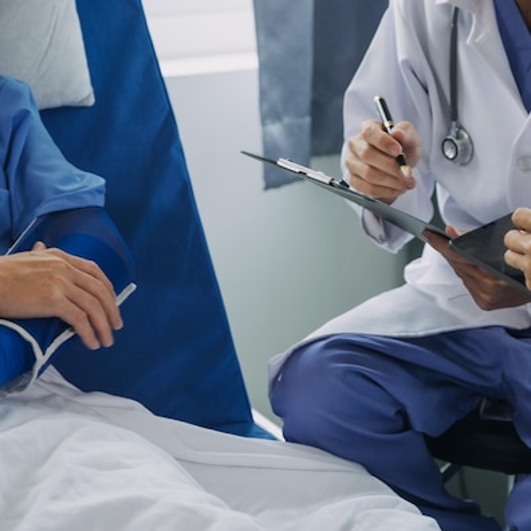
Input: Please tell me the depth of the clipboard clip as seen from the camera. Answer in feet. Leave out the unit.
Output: 6.5
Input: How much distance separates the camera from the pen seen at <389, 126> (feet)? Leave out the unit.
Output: 6.9
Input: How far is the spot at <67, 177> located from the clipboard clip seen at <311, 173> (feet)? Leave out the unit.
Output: 1.1
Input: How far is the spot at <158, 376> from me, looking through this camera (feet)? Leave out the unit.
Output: 7.3
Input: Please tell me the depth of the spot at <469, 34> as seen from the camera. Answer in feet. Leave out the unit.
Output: 7.0
